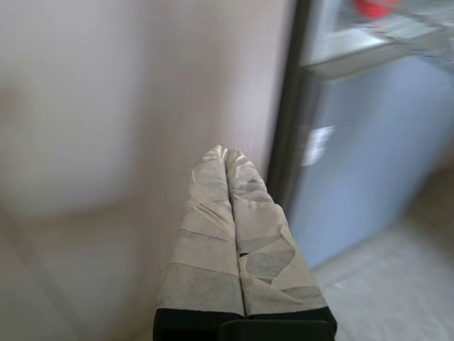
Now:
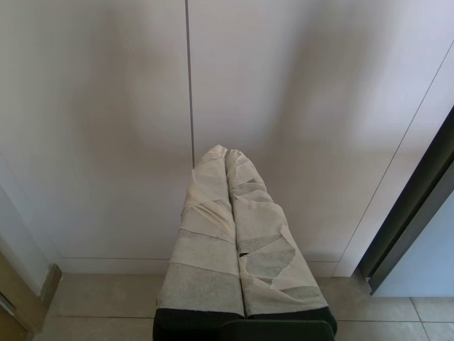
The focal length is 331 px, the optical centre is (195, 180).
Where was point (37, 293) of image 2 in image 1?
hidden
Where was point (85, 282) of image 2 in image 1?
hidden
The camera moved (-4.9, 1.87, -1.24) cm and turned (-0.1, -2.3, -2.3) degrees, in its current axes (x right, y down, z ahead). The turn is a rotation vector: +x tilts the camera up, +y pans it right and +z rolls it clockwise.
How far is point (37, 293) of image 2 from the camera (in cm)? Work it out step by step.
Match in image 1: hidden, so can't triangulate
Depth by eye ≈ 100.4 cm
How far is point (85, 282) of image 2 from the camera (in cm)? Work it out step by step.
Match in image 1: hidden, so can't triangulate
Depth by eye ≈ 113.3 cm
